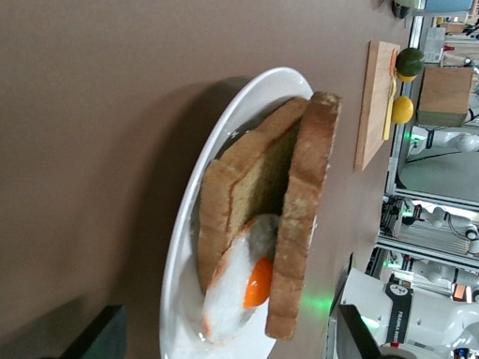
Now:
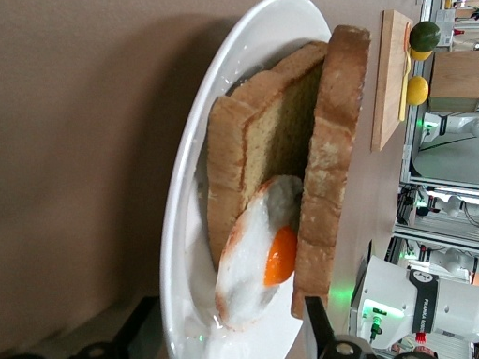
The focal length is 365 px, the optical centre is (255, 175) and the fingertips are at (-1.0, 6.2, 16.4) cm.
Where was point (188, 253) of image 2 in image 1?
[181, 280]
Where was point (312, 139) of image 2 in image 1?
[286, 194]
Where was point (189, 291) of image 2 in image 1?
[180, 311]
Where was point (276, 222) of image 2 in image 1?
[256, 255]
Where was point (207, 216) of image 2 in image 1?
[198, 249]
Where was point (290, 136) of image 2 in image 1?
[270, 181]
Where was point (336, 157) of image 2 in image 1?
[305, 210]
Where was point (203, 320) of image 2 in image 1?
[190, 337]
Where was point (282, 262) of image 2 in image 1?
[259, 289]
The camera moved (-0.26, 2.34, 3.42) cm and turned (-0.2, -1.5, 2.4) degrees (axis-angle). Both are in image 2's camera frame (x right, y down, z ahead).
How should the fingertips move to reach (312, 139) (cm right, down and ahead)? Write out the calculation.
In image 1: (286, 194)
Lens distortion: small
With the camera's turn undone = (286, 194) rotated by (0.2, 1.5, -2.4) degrees = (296, 191)
Shift in y = 191 - 139 = 52 px
Pixels from centre = 191 - 175 = 16 px
Depth = (focal length × move down - pixels from centre × move ahead) / shift = (365 × 2.34 - 16 × 3.42) / 52 = (854.1 - 54.72) / 52 = 799.38 / 52 = 15.4 cm
Right of the camera = (x - centre x) × depth / focal length = (312 - 255) × 15.4 / 365 = 2.4 cm
Down from the camera = (y - centre y) × depth / focal length = (139 - 175) × 15.4 / 365 = -1.5 cm
Offset = (right, down, depth) - fingertips = (2.4, -1.5, 15.4) - (-1.0, 6.2, 16.4) = (3.4, -7.7, -1.0) cm
Would closing now pinch that exact spot? no
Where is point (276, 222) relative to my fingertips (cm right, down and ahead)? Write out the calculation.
In image 1: (256, 255)
Lens distortion: small
With the camera's turn undone = (256, 255) rotated by (0.2, 1.5, -2.4) degrees = (269, 253)
Shift in y = 253 - 222 = 31 px
Pixels from centre = 253 - 175 = 78 px
Depth = (focal length × move down - pixels from centre × move ahead) / shift = (365 × 2.34 - 78 × 3.42) / 31 = (854.1 - 266.76) / 31 = 587.34 / 31 = 18.9 cm
Right of the camera = (x - centre x) × depth / focal length = (276 - 255) × 18.9 / 365 = 1.1 cm
Down from the camera = (y - centre y) × depth / focal length = (222 - 175) × 18.9 / 365 = 2.4 cm
Offset = (right, down, depth) - fingertips = (1.1, 2.4, 18.9) - (-1.0, 6.2, 16.4) = (2.1, -3.8, 2.5) cm
Would closing now pinch that exact spot? no
